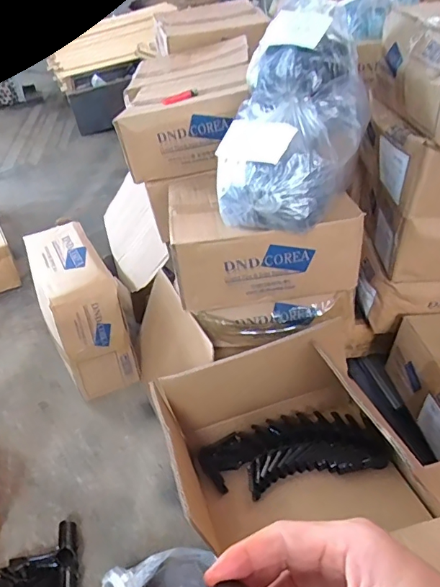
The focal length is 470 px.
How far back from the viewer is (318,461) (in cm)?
73.9

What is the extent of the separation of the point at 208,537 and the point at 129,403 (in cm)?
55.3

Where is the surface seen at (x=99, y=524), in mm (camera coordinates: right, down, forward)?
(-218, 418, 796)

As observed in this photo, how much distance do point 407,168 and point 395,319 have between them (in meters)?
0.29

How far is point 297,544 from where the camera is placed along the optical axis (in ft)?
0.78

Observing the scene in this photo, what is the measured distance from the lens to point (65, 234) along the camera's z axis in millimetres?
1099

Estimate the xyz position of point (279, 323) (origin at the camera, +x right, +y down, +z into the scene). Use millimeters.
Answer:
(112, 58, 889)

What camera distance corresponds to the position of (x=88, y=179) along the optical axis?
7.619 ft

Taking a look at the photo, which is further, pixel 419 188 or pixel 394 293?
pixel 394 293

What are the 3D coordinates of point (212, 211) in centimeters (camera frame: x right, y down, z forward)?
(-1.6, -15.3, 91.3)

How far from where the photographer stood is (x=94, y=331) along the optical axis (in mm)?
945

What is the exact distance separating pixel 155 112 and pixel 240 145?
0.940 feet

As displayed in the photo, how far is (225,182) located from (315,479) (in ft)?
1.65

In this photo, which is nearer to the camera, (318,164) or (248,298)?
(318,164)

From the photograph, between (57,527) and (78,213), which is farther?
(78,213)

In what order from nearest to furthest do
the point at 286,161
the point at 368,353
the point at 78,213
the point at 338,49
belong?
the point at 286,161, the point at 338,49, the point at 368,353, the point at 78,213

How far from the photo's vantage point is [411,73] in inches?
30.86

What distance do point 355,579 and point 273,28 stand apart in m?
0.85

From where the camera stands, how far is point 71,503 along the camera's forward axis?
32.72 inches

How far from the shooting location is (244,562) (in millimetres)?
242

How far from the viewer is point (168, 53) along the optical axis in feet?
5.08

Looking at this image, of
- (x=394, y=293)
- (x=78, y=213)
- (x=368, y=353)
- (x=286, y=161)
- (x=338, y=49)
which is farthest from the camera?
(x=78, y=213)

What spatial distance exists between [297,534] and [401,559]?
0.05 metres
